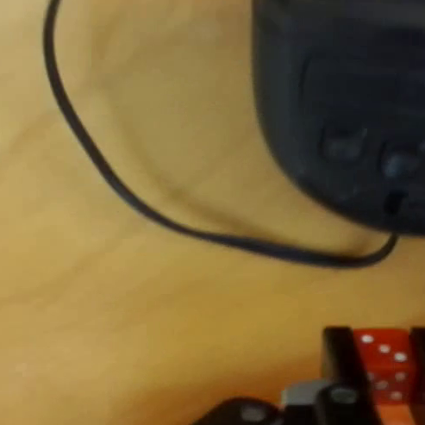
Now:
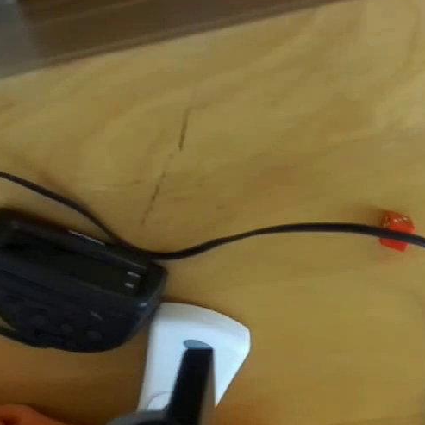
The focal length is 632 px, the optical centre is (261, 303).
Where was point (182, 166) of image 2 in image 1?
out of view
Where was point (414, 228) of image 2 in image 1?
out of view
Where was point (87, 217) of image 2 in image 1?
out of view
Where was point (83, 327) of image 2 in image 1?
out of view
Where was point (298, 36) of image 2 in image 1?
out of view
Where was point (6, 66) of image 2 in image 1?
out of view
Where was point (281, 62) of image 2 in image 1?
out of view
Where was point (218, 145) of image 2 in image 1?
out of view
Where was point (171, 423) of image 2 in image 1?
on the gripper
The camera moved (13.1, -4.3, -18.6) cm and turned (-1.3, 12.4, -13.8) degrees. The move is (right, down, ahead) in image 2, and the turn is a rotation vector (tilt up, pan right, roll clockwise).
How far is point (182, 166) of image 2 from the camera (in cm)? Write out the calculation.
In image 1: out of view, so can't triangulate
Estimated depth ≈ 34.4 cm
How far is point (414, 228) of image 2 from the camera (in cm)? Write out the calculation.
In image 1: out of view, so can't triangulate
Estimated depth ≈ 36.4 cm
